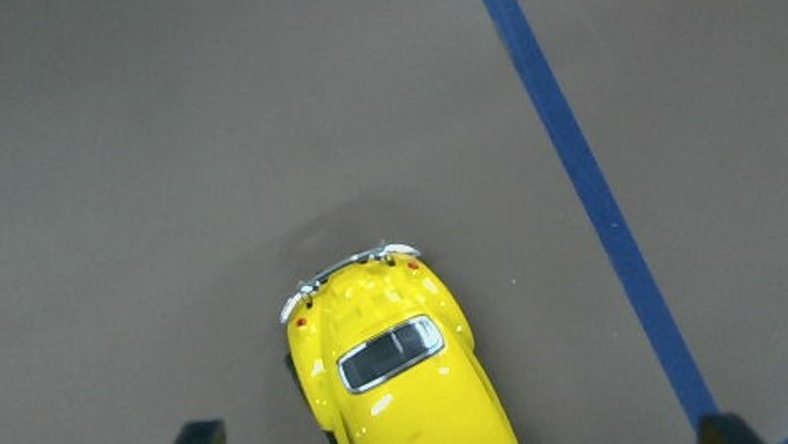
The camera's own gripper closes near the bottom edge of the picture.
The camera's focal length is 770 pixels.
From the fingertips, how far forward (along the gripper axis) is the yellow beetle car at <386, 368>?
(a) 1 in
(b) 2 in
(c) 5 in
a

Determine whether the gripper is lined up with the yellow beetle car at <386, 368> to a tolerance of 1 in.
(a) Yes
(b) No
a

